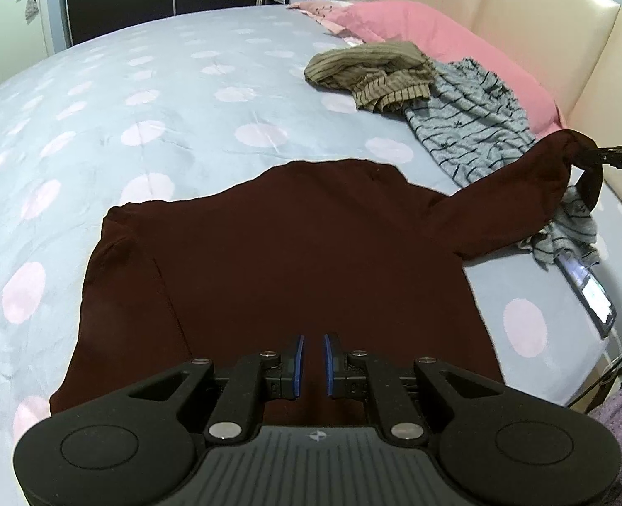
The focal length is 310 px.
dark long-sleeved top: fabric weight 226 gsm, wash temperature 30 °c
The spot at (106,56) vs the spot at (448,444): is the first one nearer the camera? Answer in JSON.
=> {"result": false}
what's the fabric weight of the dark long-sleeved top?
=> its fabric weight is 226 gsm.
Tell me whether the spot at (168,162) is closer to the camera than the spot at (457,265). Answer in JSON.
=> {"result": false}
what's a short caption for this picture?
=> a robot gripper over clothes on a bed
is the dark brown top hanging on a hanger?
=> no, it's lying on the bed
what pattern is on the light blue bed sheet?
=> pale pinkish-white dots
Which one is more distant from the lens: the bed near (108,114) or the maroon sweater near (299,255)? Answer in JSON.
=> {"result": "bed"}
